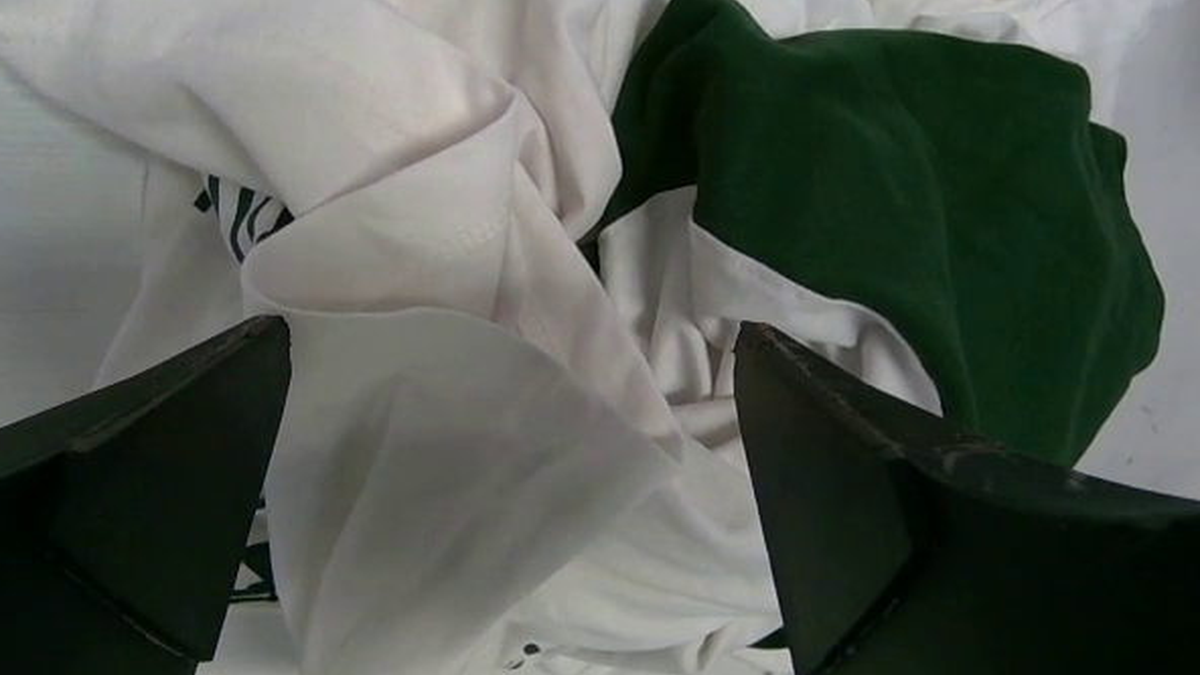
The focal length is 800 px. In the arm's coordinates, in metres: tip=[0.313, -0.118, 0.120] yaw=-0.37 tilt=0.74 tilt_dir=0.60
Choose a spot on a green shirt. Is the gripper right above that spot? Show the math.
Green shirt: pixel (896, 179)
Going straight down, the gripper lands at: (436, 276)
Offset right in the picture ≈ 0.132 m
Offset up in the picture ≈ 0.014 m
Picture right, in the arm's axes = (cos(yaw), sin(yaw)) = (cos(-0.37), sin(-0.37)) = (0.932, -0.362)
Picture up, in the arm's axes = (-sin(yaw), cos(yaw)) = (0.362, 0.932)
Move = offset right × picture right + offset up × picture up = 0.132 × (0.932, -0.362) + 0.014 × (0.362, 0.932) = (0.128, -0.035) m
New position = tip + move = (0.313, -0.118) + (0.128, -0.035) = (0.441, -0.153) m
Distance to move = √(0.128² + (-0.035)²) = 0.133 m
Lined up (within 0.02 m)? 0.133 ≥ 0.02, so no
